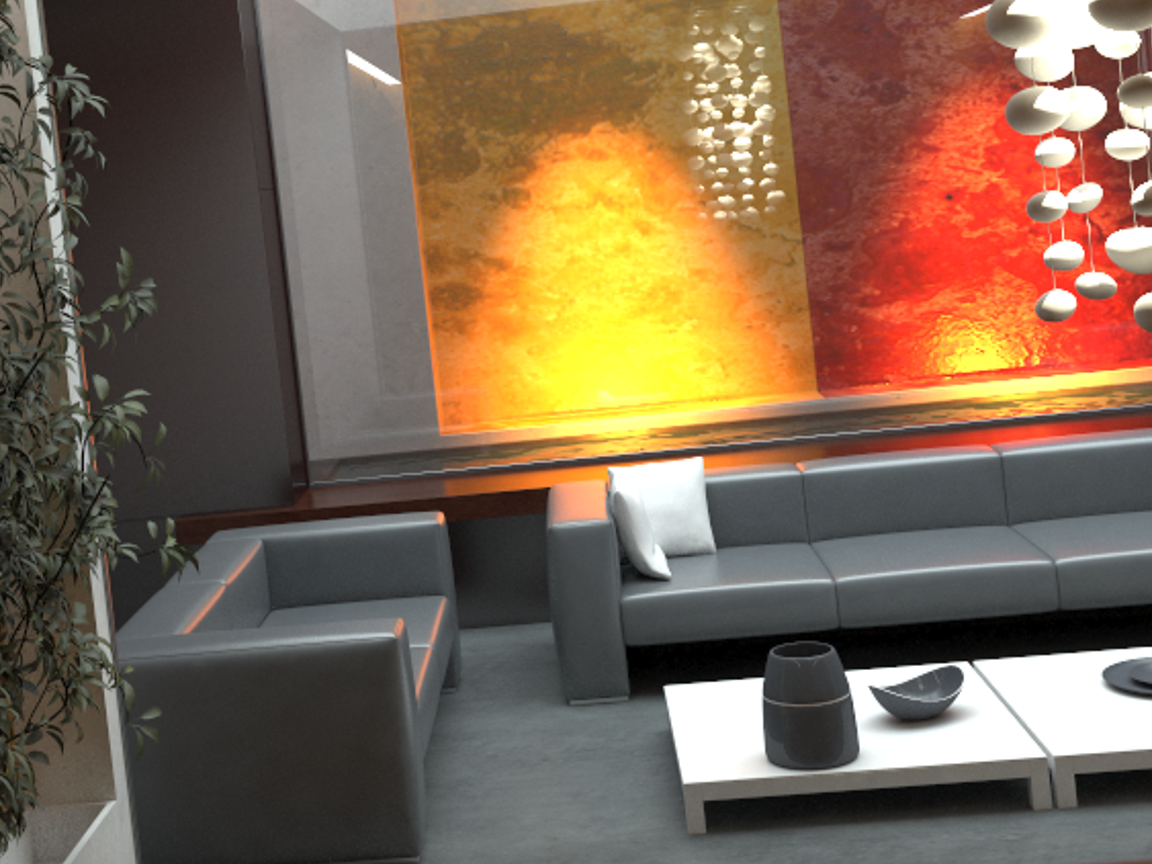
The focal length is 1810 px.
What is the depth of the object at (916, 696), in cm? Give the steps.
Edge pixels: (877, 701), (964, 676)
Actual size ≈ 27.3 cm
Size in the image = √((964 - 877)² + (701 - 676)²) = 91 px
Distance from the camera = focal length · actual size / size in the image = 1810 · 27.3 / 91 = 543.0 cm
